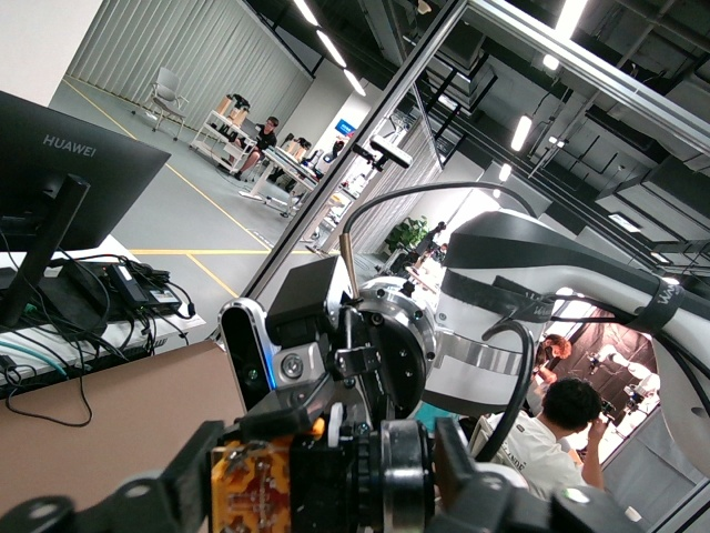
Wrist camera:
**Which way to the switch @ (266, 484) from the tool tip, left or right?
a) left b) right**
a

